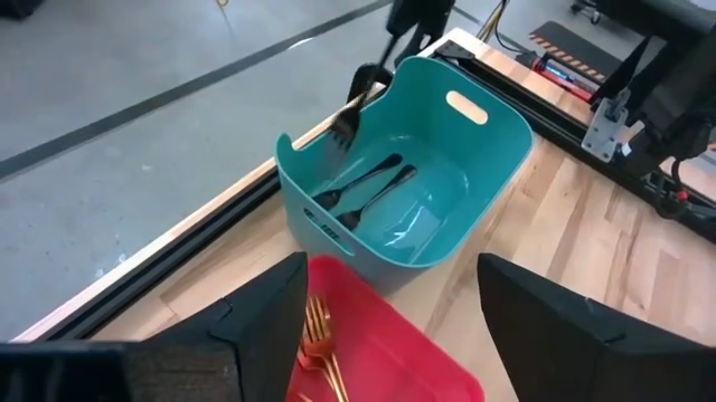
The axial distance from the jaws to the dark fork seen at column 408, row 171 is 38.2 centimetres.
With respect to the gripper tips, the lateral displacement of the dark fork seen at column 408, row 171 is 5.3 centimetres to the right.
